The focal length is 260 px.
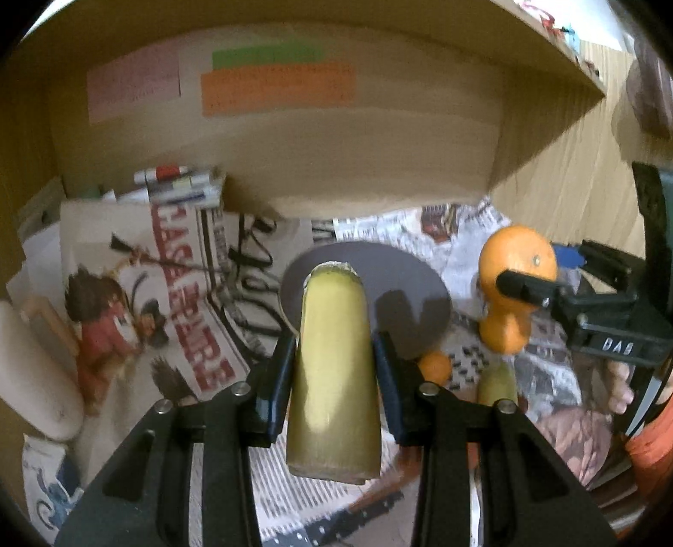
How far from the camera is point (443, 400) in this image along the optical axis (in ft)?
0.23

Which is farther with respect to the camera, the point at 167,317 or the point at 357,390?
the point at 167,317

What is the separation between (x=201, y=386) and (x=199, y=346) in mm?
46

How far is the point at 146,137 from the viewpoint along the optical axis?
24.8 cm

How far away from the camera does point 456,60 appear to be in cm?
29.1

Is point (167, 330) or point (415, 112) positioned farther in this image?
point (415, 112)

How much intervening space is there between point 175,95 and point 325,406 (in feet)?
1.21

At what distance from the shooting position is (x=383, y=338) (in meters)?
0.11

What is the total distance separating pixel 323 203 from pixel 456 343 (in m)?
0.28

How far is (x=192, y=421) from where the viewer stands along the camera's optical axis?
63mm

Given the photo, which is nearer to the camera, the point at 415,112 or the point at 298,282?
the point at 298,282

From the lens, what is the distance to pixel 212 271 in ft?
0.90

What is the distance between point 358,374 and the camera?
0.329ft

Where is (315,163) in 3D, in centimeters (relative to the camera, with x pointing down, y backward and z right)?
(-16.0, -36.0, -3.1)

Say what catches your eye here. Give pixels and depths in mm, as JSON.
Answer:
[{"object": "dark round plate", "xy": [404, 274], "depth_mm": 334}]

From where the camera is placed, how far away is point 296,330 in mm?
246

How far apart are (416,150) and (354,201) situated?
13.8 centimetres

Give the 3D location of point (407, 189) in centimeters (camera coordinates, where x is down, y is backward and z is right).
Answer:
(-14.6, -43.4, 12.3)
